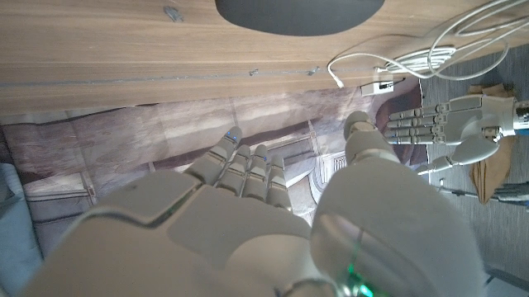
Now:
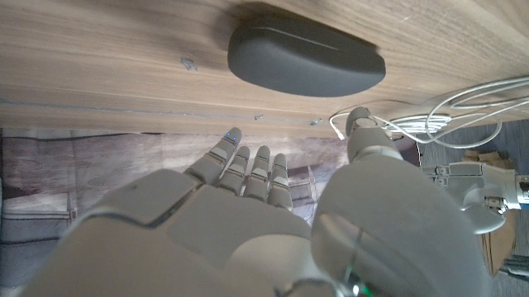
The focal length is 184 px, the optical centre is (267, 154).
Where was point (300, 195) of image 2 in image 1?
[302, 149]
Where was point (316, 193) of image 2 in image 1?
[317, 146]
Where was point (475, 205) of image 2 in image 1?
[472, 137]
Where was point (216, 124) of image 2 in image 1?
[211, 87]
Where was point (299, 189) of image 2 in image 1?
[301, 144]
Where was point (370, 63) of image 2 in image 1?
out of view
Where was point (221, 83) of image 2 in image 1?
[210, 35]
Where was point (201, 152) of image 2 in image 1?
[200, 119]
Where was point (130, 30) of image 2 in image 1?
out of view
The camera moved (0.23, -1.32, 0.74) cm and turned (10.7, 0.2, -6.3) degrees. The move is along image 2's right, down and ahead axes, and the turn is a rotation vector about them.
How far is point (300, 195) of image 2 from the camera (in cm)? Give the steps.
In image 1: (302, 149)
Lens distortion: small
Corrected for the turn = (302, 149) rotated by (-10.7, -0.2, 6.3) degrees = (300, 187)
Parallax in y = 187 - 195 = -8 px, too small to triangulate
Depth: about 74.4 cm
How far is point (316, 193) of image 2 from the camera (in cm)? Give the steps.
In image 1: (317, 146)
Lens distortion: small
Corrected for the turn = (317, 146) rotated by (-10.7, -0.2, 6.3) degrees = (316, 186)
Parallax in y = 186 - 193 = -7 px, too small to triangulate
Depth: about 77.1 cm
